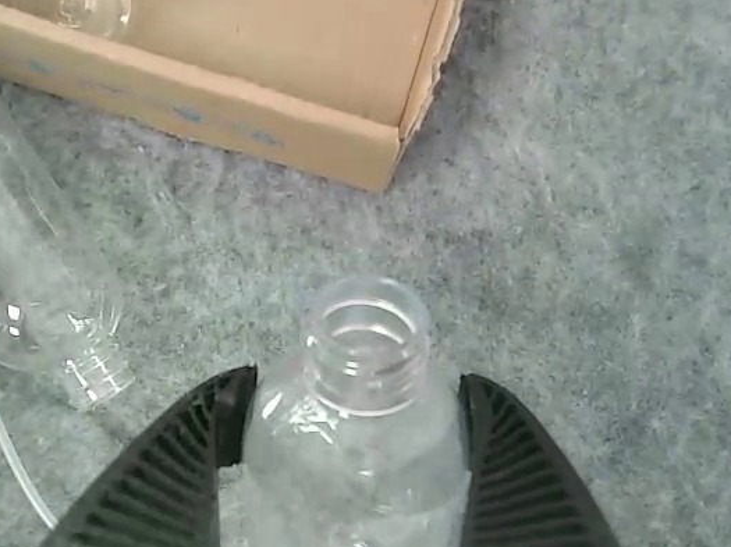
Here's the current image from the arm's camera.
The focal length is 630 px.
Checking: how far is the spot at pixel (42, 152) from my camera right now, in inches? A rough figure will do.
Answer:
Estimated at 9 in.
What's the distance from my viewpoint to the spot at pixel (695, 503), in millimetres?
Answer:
Close to 209 mm.
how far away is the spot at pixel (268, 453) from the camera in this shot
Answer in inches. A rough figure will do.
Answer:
Maybe 5 in.
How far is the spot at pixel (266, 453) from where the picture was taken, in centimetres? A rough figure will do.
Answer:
Roughly 12 cm from the viewpoint.
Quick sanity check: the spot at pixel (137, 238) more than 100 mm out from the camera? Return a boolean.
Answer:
True
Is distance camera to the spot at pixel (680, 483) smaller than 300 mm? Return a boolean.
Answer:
True
